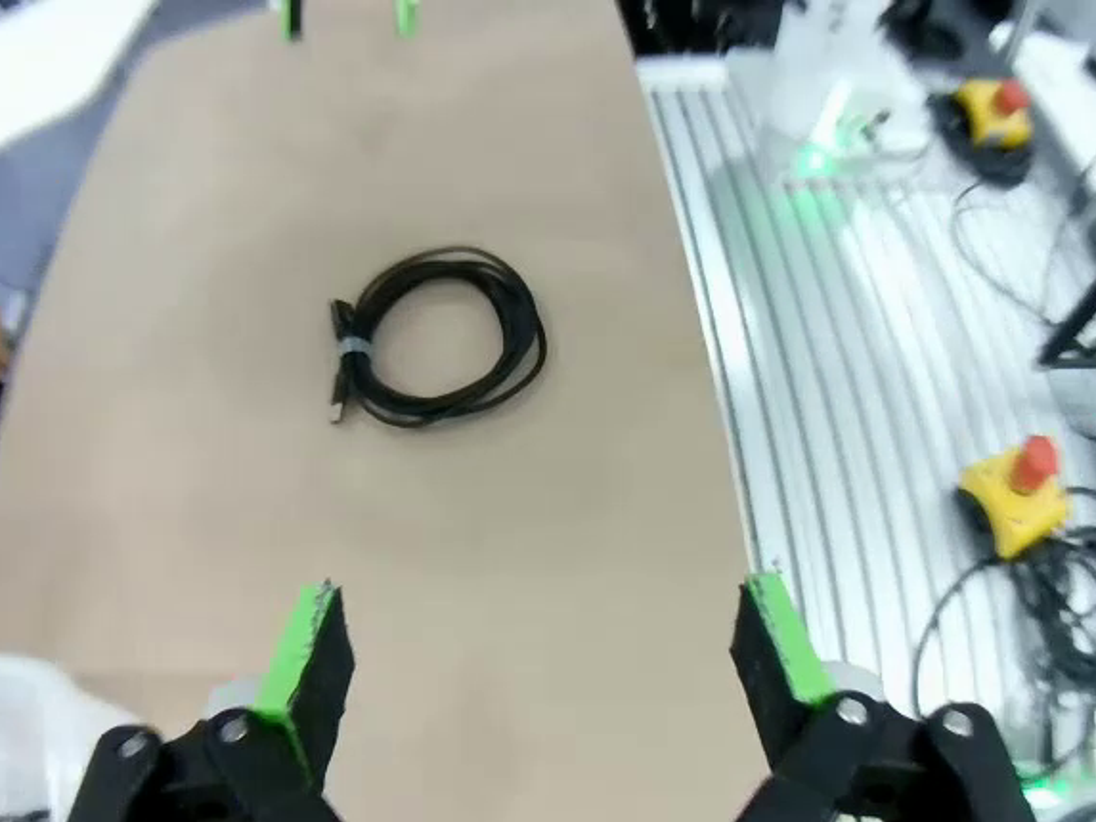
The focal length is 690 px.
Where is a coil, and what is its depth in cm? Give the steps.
Pixel: (433, 362)
Edges: (335, 337), (544, 337)
Size in pixels = 544 - 335 = 209 px
Actual size ≈ 14.3 cm
Distance = focal length · actual size / size in pixels = 690 · 14.3 / 209 = 47.2 cm
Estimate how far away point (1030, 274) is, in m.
0.63
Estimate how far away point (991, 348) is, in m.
0.60
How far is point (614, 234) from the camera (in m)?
0.49
